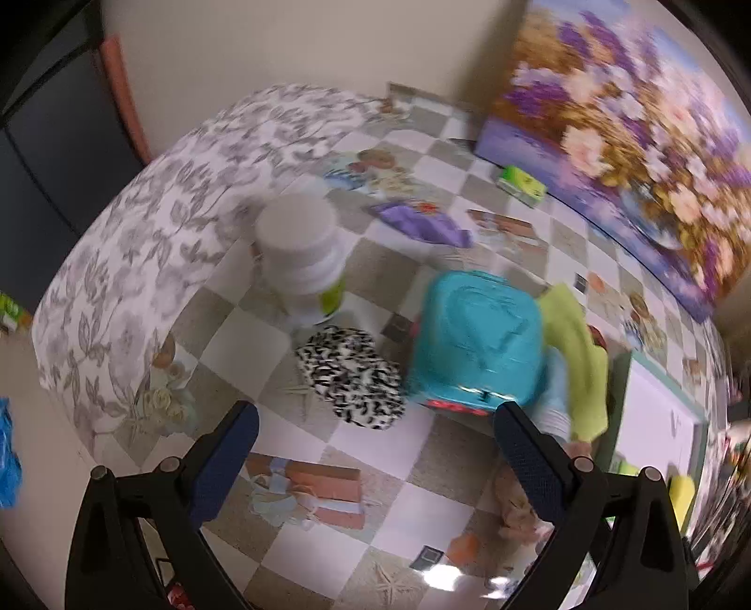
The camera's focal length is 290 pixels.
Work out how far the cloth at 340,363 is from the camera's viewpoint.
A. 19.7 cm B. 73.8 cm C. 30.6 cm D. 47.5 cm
A

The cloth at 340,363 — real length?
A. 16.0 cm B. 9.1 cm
B

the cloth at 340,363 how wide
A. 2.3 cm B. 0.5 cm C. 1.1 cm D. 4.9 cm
D

